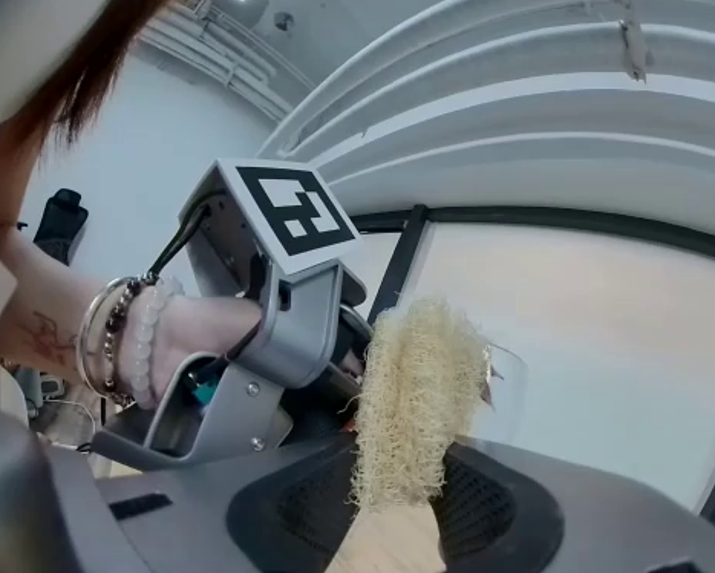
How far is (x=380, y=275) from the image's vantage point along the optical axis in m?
1.443

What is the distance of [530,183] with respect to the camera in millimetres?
738

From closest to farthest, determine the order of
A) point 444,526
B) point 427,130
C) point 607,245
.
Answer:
point 444,526 < point 607,245 < point 427,130

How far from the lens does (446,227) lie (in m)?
1.243

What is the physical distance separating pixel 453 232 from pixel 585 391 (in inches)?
38.19

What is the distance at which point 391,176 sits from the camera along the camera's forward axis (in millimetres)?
1205

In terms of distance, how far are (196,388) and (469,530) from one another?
4.92 inches

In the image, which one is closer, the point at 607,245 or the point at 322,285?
the point at 322,285

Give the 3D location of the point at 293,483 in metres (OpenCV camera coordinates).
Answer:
(-0.022, 0.059, 0.057)

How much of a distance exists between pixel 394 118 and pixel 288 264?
50.92 inches

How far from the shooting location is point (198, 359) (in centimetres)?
8.9

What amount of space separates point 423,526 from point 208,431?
1.400 ft

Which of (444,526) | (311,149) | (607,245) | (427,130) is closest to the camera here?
(444,526)

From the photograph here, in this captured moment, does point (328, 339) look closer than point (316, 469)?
No

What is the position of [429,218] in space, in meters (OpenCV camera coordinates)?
(0.410, -0.408, 1.306)

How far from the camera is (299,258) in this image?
0.099 meters

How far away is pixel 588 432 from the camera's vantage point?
43.1 centimetres

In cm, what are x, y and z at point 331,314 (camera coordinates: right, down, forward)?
(-1.1, 1.2, 9.9)

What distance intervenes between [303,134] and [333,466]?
2.409 m

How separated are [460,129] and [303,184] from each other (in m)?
1.085

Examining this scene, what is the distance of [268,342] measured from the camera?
8.3 centimetres

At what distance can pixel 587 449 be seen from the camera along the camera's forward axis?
1.342 ft

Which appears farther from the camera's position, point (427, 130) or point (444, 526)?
point (427, 130)
